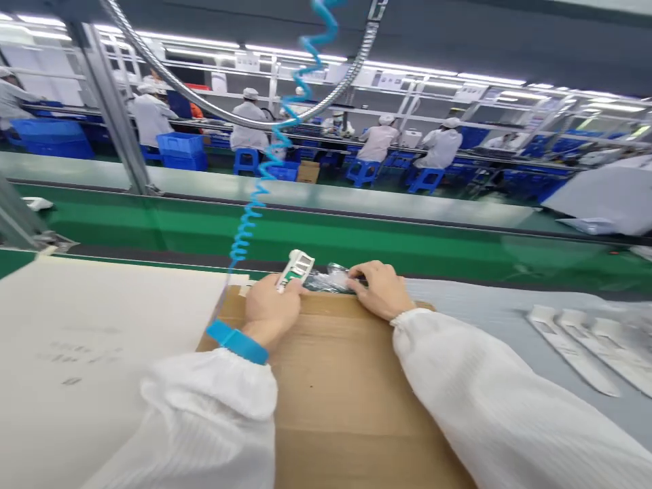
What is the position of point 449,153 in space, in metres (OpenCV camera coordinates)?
(1.689, -1.674, 3.286)

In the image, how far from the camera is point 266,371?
0.203m

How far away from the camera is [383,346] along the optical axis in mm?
310

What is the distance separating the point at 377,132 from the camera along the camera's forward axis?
10.198 feet

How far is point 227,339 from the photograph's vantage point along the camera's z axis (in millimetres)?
201

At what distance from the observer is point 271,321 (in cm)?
22.2

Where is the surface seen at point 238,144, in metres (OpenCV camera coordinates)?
(-1.294, -1.975, 2.929)

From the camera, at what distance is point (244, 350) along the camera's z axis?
0.646 ft

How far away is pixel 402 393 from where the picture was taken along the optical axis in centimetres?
26.3

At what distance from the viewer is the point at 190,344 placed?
24.7 centimetres

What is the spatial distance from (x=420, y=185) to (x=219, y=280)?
159.72 inches

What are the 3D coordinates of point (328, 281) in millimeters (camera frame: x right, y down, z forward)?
(3, 91, 404)

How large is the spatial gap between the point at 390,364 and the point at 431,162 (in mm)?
4071

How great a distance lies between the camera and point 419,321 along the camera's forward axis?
0.284 meters
